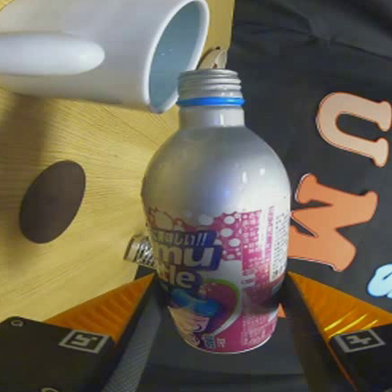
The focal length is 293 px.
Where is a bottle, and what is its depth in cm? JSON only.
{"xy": [219, 217], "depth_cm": 10.4}
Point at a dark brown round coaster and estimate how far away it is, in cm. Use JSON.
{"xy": [53, 201], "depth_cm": 27.2}
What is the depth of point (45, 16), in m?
0.103
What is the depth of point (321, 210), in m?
0.852
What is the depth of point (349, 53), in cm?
74.3
